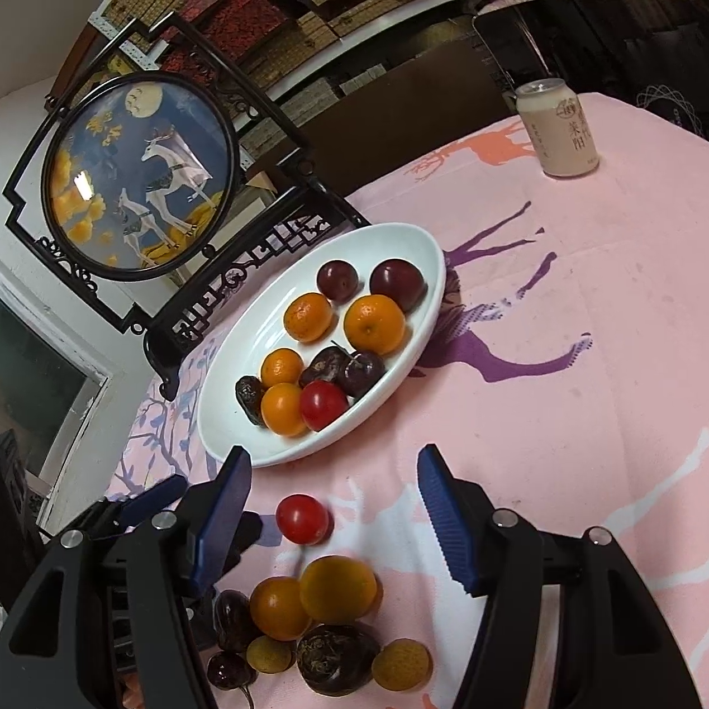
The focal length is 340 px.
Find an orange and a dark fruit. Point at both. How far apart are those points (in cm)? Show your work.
Orange: pixel (374, 319), depth ~ 21.3 cm
Dark fruit: pixel (395, 278), depth ~ 23.3 cm
Difference across the image ~ 3.7 cm
Depth difference = 23.3 - 21.3 = 2.0 cm
Straight-line distance = sqrt(difference across the image**2 + depth difference**2) = sqrt(3.7**2 + 2.0**2) = 4.2 cm
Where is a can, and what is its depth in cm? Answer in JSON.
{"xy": [551, 112], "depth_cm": 18.7}
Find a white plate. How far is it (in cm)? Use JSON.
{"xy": [258, 331], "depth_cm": 37.4}
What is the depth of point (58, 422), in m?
1.021
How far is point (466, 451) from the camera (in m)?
0.164
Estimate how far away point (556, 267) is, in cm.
18.8
